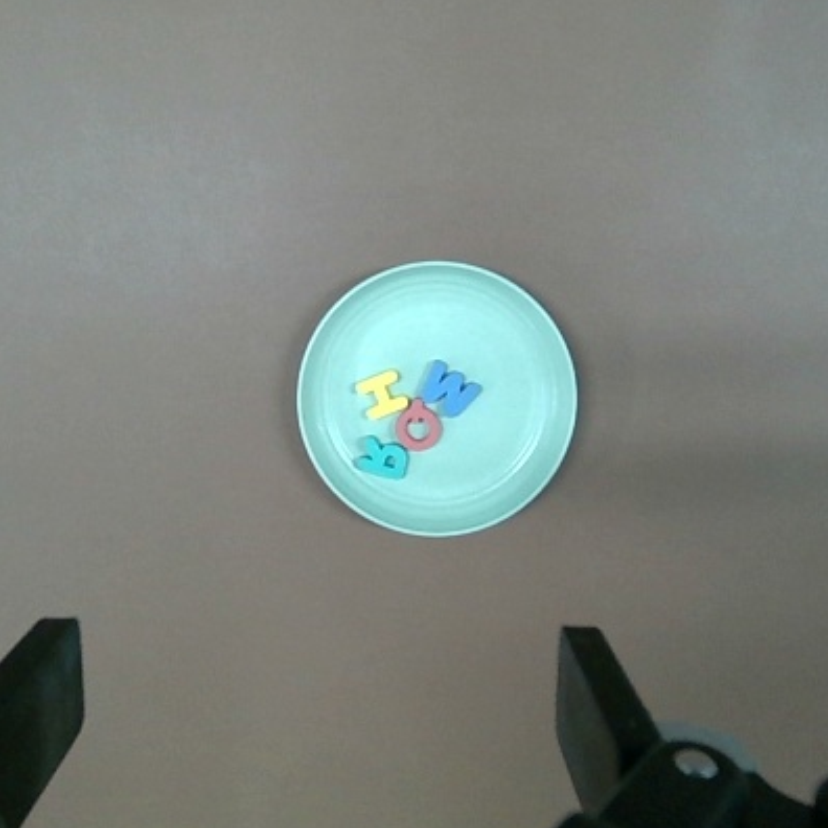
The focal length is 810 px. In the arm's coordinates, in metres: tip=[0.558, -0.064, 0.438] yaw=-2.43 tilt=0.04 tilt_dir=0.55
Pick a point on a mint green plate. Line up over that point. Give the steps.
Mint green plate: at (410, 318)
Where the gripper would land: (384, 396)
Gap right in the picture ≈ 0.020 m
Gap up in the picture ≈ 0.055 m
Picture right, in the arm's axes = (cos(yaw), sin(yaw)) = (cos(-2.43), sin(-2.43)) = (-0.757, -0.653)
Picture up, in the arm's axes = (-sin(yaw), cos(yaw)) = (0.653, -0.757)
Move = gap right * picture right + gap up * picture up = 0.020 * (-0.757, -0.653) + 0.055 * (0.653, -0.757) = (0.021, -0.055) m
New position = tip + move = (0.558, -0.064) + (0.021, -0.055) = (0.579, -0.119) m
Distance to move = sqrt(0.021^2 + (-0.055)^2) = 0.059 m
Already lined up (within 0.02 m)? 0.059 >= 0.02, so no
